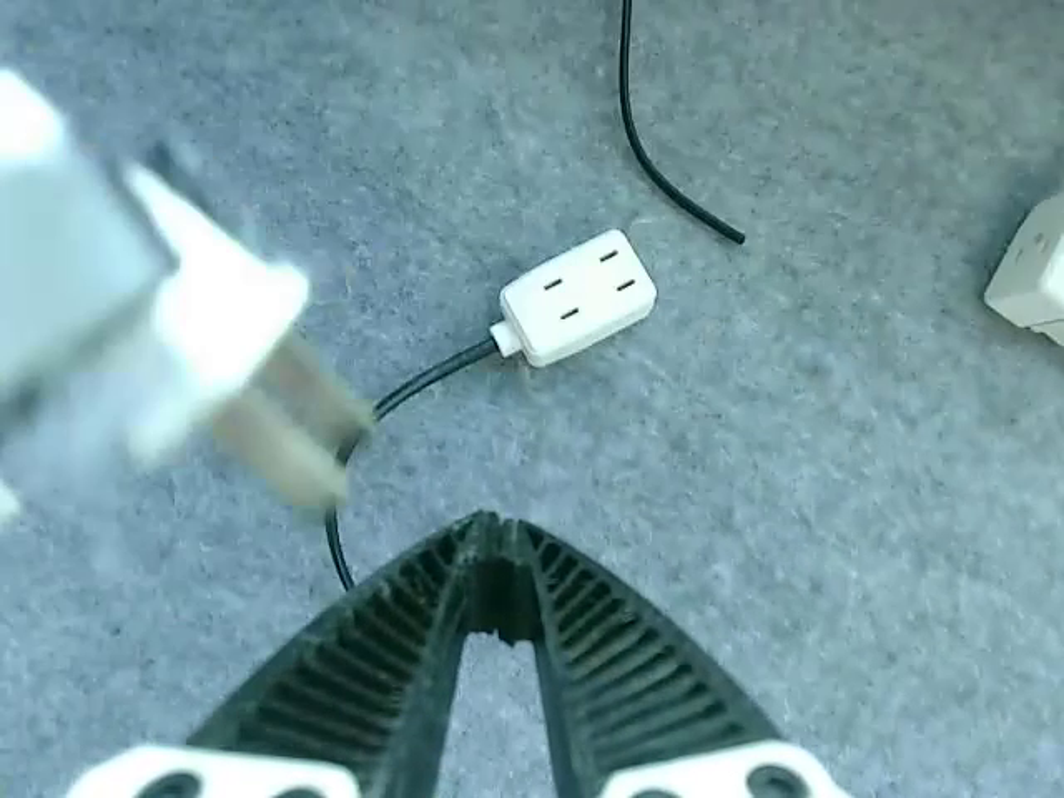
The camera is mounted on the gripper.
Let me know the length of the plug at (589, 291). Report lengths in cm.

5.7

Looking at the picture, what's the actual width of the plug at (589, 291)? Report lengths in cm.

3.3

Depth estimate for the plug at (589, 291), please. Report lengths in cm.

25.4

